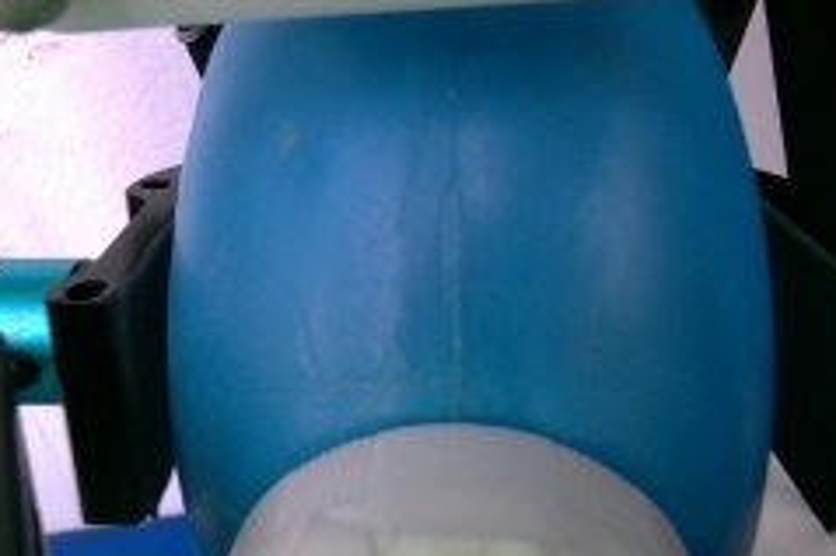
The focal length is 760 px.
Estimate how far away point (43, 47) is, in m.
0.262
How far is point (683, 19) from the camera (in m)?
0.076
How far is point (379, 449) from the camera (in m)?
0.063
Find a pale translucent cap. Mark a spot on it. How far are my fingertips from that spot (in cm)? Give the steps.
Where the fingertips would meet: pixel (456, 246), depth ≈ 11.4 cm
Pale translucent cap: pixel (435, 519), depth ≈ 5.5 cm
Forward = object depth - fingertip depth = 5.5 - 11.4 = -5.9 cm
Right of the fingertips ≈ -0.6 cm
Down from the fingertips ≈ 1.6 cm
Total distance = √(forward² + right² + down²) = √((-5.9)² + (-0.6)² + 1.6²) = 6.1 cm
